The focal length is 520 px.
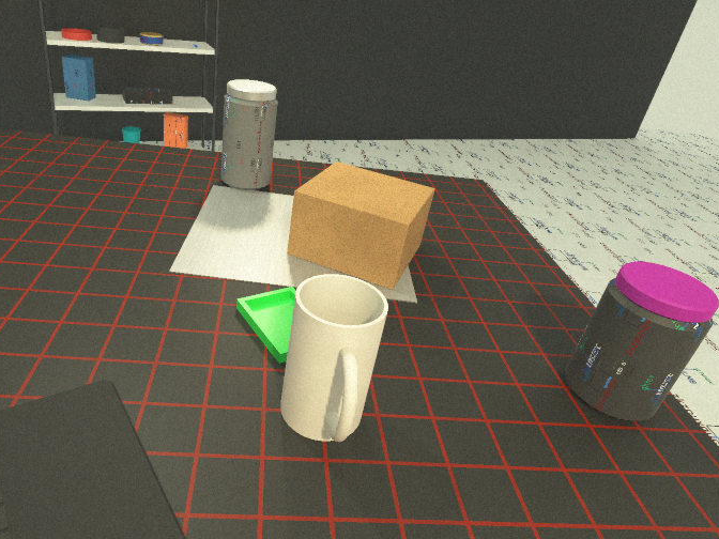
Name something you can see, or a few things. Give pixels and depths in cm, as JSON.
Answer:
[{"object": "mug", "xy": [327, 352], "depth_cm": 37.4}, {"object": "jar", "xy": [640, 339], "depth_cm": 46.6}, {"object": "box", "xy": [358, 222], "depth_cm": 61.0}]

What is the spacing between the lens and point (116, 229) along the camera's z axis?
0.64 metres

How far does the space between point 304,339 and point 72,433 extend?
0.599ft

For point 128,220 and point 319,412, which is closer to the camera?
point 319,412

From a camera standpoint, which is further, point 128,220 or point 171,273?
point 128,220

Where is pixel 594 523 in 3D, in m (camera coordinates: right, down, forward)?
(0.172, 0.188, 0.405)

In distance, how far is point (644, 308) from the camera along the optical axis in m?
0.46

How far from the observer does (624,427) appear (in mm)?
503

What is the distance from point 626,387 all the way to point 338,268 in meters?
0.32

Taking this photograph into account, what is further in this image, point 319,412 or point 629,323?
point 629,323

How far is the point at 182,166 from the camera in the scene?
858mm

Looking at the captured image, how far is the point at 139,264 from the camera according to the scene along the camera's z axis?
0.59 meters

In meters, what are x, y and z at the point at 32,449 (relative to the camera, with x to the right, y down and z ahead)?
(-0.228, 0.126, 0.346)

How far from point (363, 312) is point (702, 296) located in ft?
0.94

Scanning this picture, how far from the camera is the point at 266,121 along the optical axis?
0.77 meters

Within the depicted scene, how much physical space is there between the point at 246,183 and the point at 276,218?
0.10 m

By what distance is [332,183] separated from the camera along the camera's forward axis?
25.95 inches

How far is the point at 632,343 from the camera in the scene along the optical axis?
47.0cm
